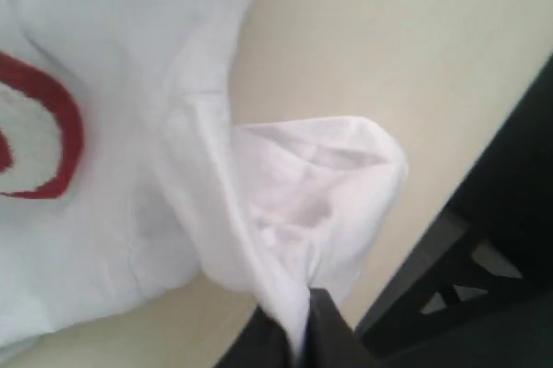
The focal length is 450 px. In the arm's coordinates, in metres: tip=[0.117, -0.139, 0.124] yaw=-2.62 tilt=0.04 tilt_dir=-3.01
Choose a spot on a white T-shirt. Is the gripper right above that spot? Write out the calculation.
White T-shirt: at (306, 184)
Going straight down, the gripper lands at: (288, 174)
Gap right in the picture: about 0.009 m
Gap up in the picture: about -0.004 m
Picture right, in the arm's axes = (cos(yaw), sin(yaw)) = (cos(-2.62), sin(-2.62)) = (-0.867, -0.498)
Picture up, in the arm's axes = (-sin(yaw), cos(yaw)) = (0.498, -0.867)
Move = gap right * picture right + gap up * picture up = 0.009 * (-0.867, -0.498) + (-0.004) * (0.498, -0.867) = (-0.010, -0.001) m
Target = tip + move = (0.117, -0.139) + (-0.010, -0.001) = (0.107, -0.140) m
Distance to move = sqrt((-0.010)^2 + (-0.001)^2) = 0.010 m
Lined up (within 0.02 m)? 0.010 < 0.02, so yes
